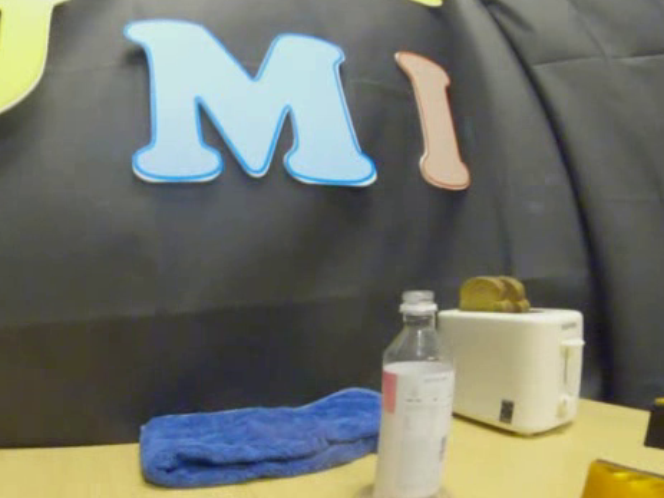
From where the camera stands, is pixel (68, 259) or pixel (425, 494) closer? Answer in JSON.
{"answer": "pixel (425, 494)"}
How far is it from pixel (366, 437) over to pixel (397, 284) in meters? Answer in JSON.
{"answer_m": 0.273}
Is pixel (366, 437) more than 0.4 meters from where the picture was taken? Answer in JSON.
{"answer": true}
